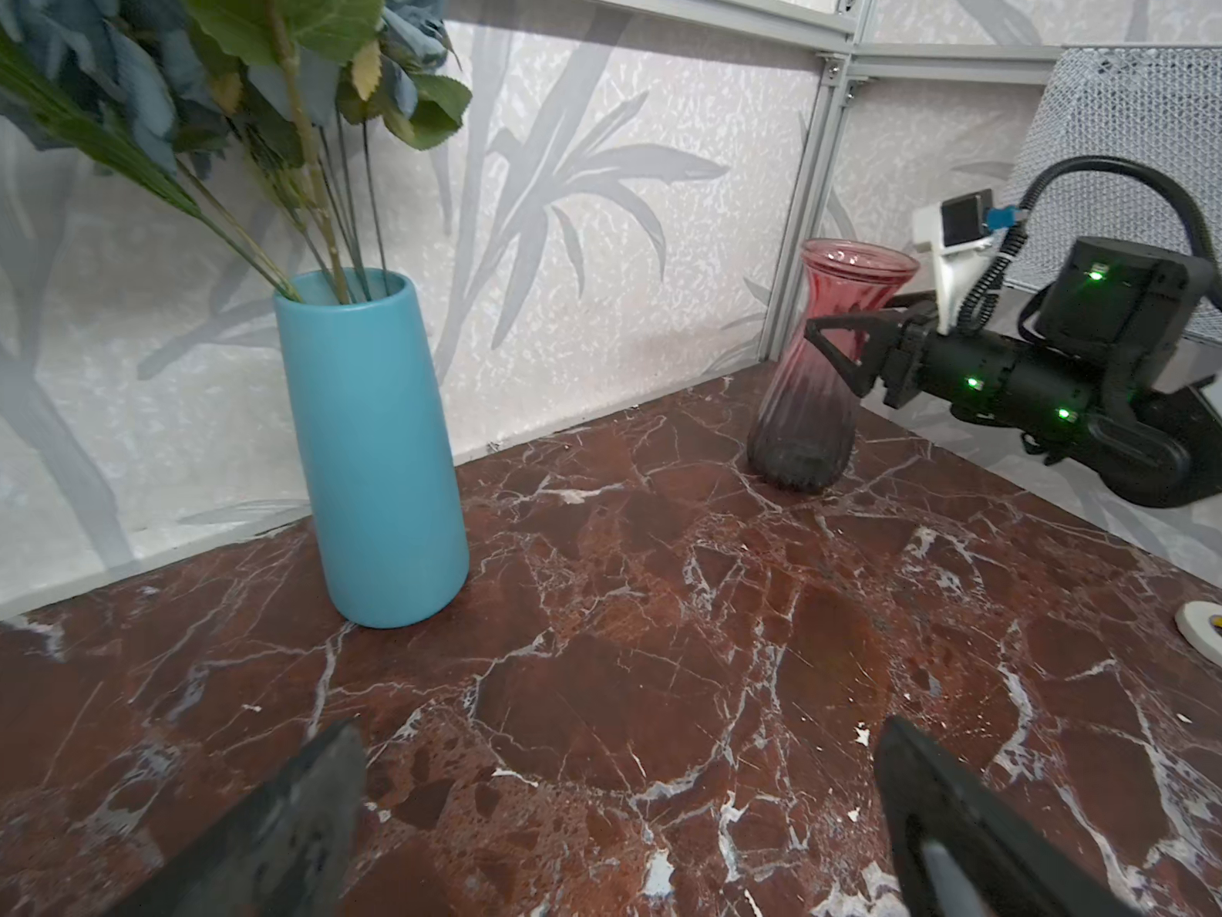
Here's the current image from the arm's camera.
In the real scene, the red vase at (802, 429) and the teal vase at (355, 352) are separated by 40 cm, point to point.
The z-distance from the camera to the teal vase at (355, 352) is 27 cm.
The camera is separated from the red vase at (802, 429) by 51 cm.
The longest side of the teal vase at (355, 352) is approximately 21 cm.
